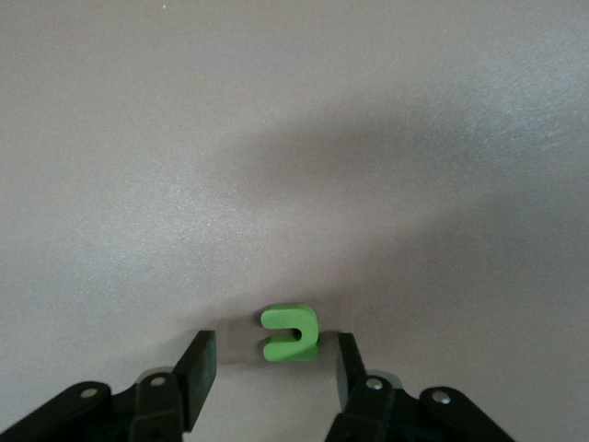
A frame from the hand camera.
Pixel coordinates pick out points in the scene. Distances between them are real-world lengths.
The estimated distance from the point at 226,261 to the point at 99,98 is 9 centimetres.
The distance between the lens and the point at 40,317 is 16 centimetres.
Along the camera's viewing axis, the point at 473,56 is 15 centimetres out.
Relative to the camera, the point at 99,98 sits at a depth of 15 centimetres.
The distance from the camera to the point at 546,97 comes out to 15 centimetres.
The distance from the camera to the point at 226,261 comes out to 16 centimetres.
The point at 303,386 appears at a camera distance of 16 centimetres.
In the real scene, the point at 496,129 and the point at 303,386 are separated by 14 centimetres, point to point.
